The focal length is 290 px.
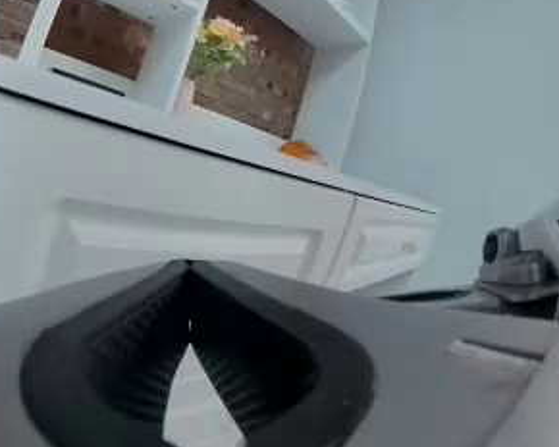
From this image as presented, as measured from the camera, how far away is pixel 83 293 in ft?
0.225

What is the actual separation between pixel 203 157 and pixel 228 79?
888 millimetres

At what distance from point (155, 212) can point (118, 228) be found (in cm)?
2.6

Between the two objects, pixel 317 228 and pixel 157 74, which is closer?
pixel 317 228

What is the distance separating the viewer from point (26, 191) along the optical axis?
11.9cm

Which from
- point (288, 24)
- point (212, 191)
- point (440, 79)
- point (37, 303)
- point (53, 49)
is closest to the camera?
point (37, 303)

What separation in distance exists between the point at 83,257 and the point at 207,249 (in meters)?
0.097

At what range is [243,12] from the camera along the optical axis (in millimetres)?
863

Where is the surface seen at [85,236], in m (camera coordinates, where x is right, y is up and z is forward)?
(-0.115, -0.014, 0.157)

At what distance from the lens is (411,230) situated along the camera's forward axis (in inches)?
25.96

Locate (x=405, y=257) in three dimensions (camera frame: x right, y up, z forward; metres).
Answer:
(0.285, -0.084, 0.699)

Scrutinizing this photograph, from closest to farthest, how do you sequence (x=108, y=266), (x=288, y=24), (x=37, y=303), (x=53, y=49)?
(x=37, y=303) < (x=108, y=266) < (x=53, y=49) < (x=288, y=24)

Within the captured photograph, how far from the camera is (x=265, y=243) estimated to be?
28.6 cm

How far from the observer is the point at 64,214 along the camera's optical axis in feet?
0.461

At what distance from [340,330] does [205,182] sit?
0.524 ft

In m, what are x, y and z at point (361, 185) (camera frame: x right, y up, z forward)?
(0.106, 0.045, 0.389)

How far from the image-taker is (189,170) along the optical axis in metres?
0.188

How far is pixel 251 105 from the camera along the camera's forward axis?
42.21 inches

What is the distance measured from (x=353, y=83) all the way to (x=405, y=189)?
1.616 ft

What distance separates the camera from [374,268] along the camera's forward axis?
0.552 meters

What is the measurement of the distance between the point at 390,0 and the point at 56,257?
5.530 feet

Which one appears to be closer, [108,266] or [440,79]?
[108,266]

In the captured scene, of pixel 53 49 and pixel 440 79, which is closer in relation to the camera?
pixel 53 49
